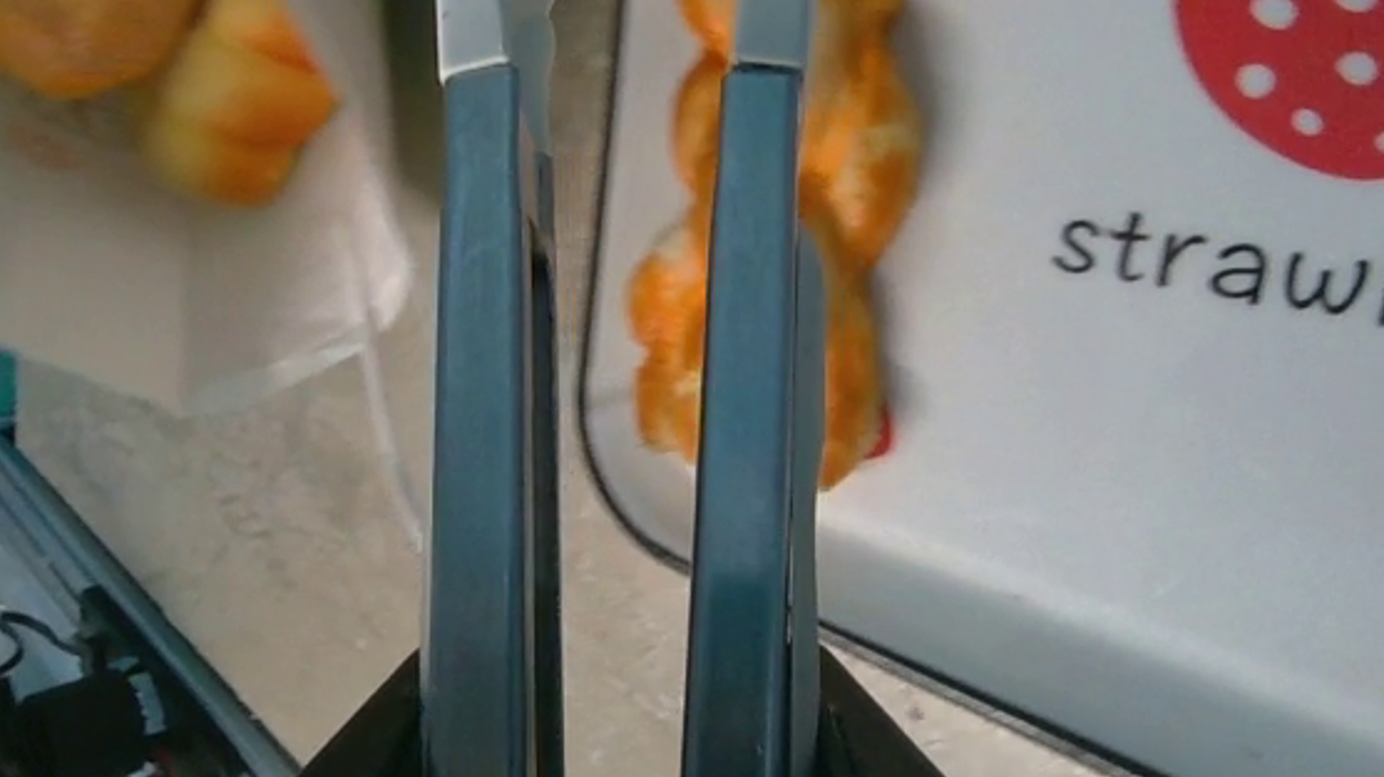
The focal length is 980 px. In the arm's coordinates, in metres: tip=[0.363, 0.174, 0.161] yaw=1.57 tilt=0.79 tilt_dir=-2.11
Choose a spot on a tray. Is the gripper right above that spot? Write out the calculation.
Tray: pixel (1104, 492)
Going straight down, the gripper lands at: (1089, 451)
Gap right in the picture: about 0.003 m
Gap up in the picture: about -0.009 m
Picture right, in the arm's axes = (cos(yaw), sin(yaw)) = (cos(1.57), sin(1.57)) = (0.001, 1.000)
Picture up, in the arm's axes = (-sin(yaw), cos(yaw)) = (-1.000, 0.001)
Move = gap right * picture right + gap up * picture up = 0.003 * (0.001, 1.000) + (-0.009) * (-1.000, 0.001) = (0.009, 0.003) m
New position = tip + move = (0.363, 0.174) + (0.009, 0.003) = (0.372, 0.177) m
Length of the move = sqrt(0.009^2 + 0.003^2) = 0.009 m
Lined up (within 0.02 m)? 0.009 < 0.02, so yes
